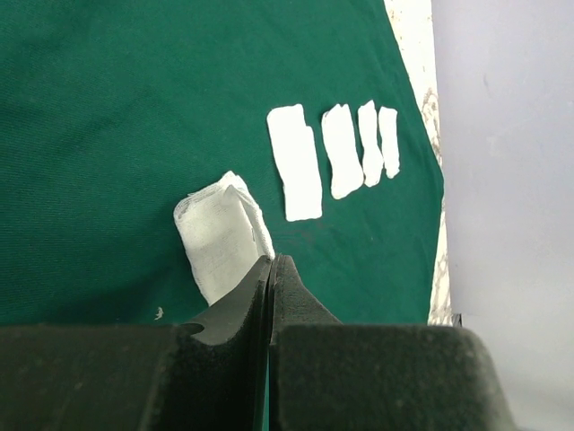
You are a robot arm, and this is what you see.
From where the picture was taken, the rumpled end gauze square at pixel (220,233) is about 17cm away.
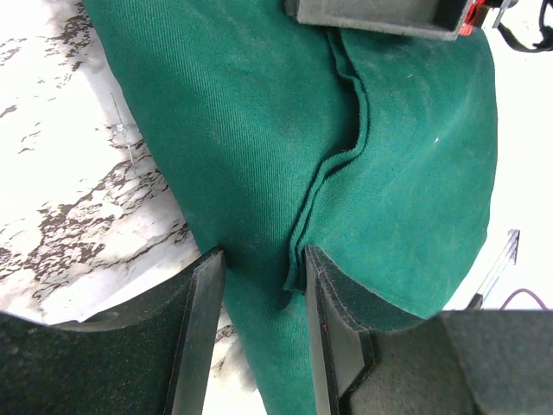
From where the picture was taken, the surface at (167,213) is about 15cm away.
